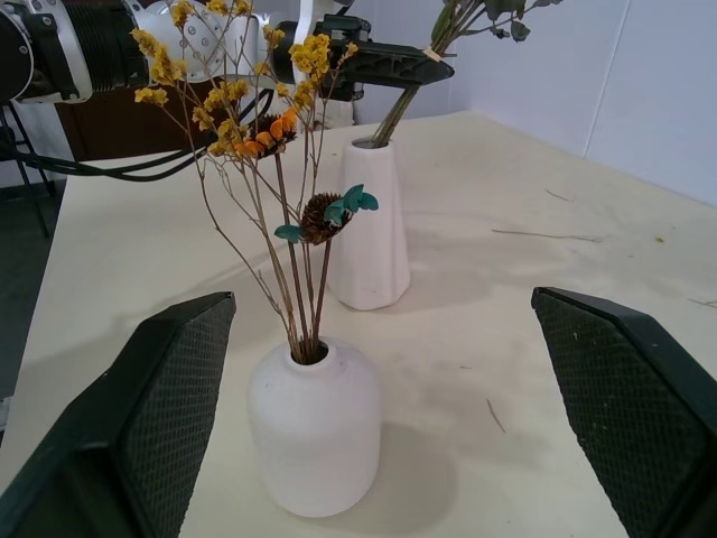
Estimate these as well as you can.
How far off is the spot at pixel <294, 355> from whoever took this picture? Answer: 8.8 in
So how far away from us is the spot at pixel <672, 452> in this picture? Answer: 2.4 in
Given 8 in, is the spot at pixel <357, 295> nearer the camera than that? Answer: no
Where along the depth axis is the spot at pixel <487, 435>, counting from the camera? Answer: 11.9 in
I want to know how far the spot at pixel <431, 363> is from the camera. Answer: 14.1 in
For this image, determine the depth of the spot at pixel <635, 420>. Answer: 2.7 in
Is the spot at pixel <128, 75> at less than 20 in from the camera? Answer: yes
Report the point-to-point distance between the spot at pixel <487, 435> and the spot at pixel <128, 75>. Answer: 14.0 in
